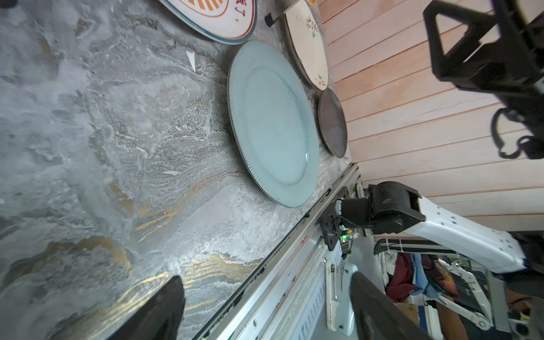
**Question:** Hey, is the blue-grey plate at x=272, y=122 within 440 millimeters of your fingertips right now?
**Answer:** Yes

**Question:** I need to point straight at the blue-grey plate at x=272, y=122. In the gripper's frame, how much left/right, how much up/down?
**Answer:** Right by 14 millimeters, then up by 26 millimeters

